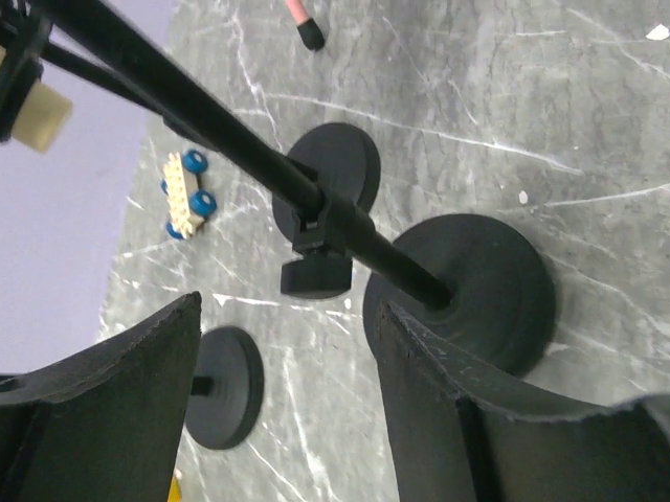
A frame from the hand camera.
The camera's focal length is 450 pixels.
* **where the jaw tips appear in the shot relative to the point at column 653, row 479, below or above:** Above.
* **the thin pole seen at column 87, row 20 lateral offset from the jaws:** 1.7 in left.
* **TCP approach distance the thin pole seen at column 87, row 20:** 0.9 in.
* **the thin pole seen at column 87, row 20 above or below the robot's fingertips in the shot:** Above.
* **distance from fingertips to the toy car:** 14.5 in.
